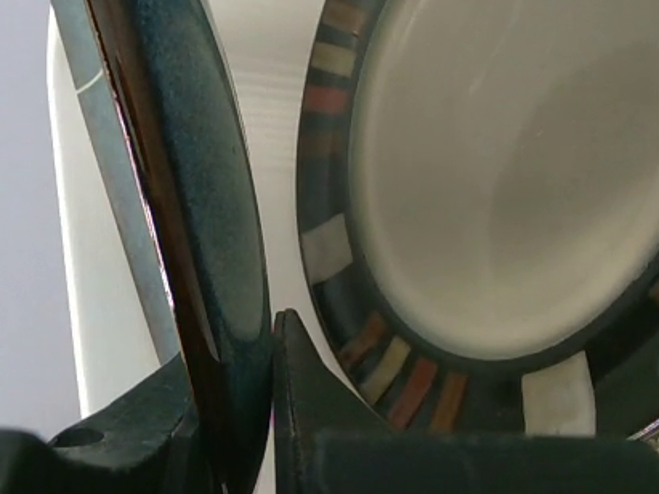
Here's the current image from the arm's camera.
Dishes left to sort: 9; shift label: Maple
**I need to know: is the dark blue-grey plate located at (159, 103) over 4 centimetres from the camera? Reply YES or NO.**
YES

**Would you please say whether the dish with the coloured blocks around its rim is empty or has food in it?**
The dish with the patterned rim is empty.

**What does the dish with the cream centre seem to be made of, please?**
Glazed ceramic

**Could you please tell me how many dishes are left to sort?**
There are 9 dishes left to sort.

**Has the spot at (622, 167) got more than 30 centimetres of space between it and the camera? Reply YES or NO.**
NO

**The spot at (451, 310) is how far from the dark blue-grey plate located at (159, 103), in cm?**
About 16.8 centimetres

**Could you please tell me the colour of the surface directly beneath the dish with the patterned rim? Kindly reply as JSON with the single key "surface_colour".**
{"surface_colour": "white"}

**I'd like to know which is nearer the camera: the spot at (191, 469) or the spot at (371, 89).**
The spot at (191, 469)

